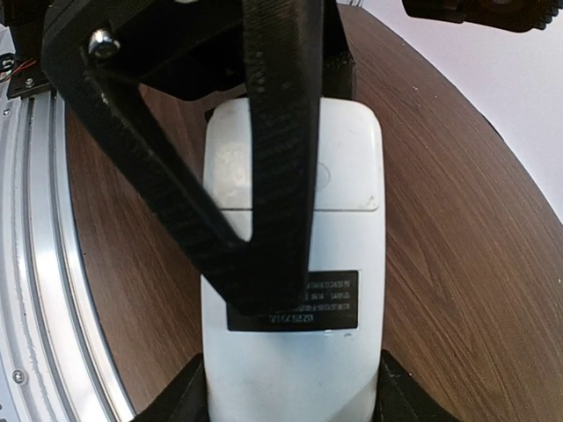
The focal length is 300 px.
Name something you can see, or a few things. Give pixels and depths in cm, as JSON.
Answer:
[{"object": "remote control", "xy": [347, 238], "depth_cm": 7.9}, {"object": "metal rail", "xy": [35, 265], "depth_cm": 17.0}, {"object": "black label", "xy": [330, 303], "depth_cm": 7.7}]

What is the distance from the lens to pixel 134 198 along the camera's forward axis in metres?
0.225

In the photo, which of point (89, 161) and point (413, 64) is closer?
point (89, 161)

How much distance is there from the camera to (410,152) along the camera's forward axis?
1.168 ft

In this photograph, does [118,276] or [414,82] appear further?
[414,82]

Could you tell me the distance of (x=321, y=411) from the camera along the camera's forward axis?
0.236 ft

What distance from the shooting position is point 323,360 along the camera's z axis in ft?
0.244

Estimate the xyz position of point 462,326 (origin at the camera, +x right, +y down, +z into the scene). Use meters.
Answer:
(0.173, 0.115, 0.242)

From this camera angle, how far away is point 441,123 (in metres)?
0.427

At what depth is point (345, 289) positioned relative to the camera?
0.077 metres

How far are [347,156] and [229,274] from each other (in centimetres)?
4.6

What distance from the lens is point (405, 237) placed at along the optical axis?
0.279 meters

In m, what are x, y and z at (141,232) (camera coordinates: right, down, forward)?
(-0.112, 0.018, 0.213)

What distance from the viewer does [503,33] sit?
43.2 cm

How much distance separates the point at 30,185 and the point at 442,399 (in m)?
0.410

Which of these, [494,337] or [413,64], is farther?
[413,64]

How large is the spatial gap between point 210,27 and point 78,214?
0.219m

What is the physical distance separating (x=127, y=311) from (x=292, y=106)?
0.195 metres
